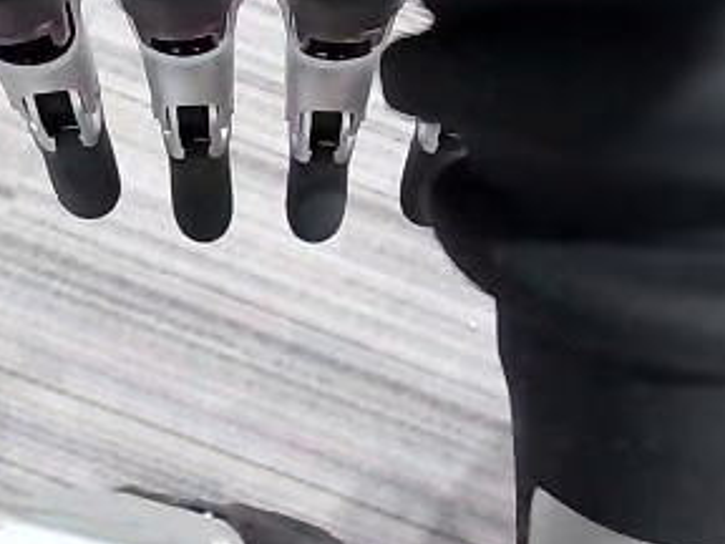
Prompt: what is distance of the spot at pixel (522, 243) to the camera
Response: 66 mm

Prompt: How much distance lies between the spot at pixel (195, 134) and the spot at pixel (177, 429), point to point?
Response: 400 mm

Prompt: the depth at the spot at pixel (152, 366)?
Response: 551 mm

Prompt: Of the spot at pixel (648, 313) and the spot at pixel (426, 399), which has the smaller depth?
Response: The spot at pixel (648, 313)

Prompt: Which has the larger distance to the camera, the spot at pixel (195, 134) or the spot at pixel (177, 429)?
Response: The spot at pixel (177, 429)

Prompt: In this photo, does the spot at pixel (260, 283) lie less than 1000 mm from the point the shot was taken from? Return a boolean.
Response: True

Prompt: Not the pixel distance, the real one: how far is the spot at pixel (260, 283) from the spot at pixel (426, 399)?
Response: 155 mm

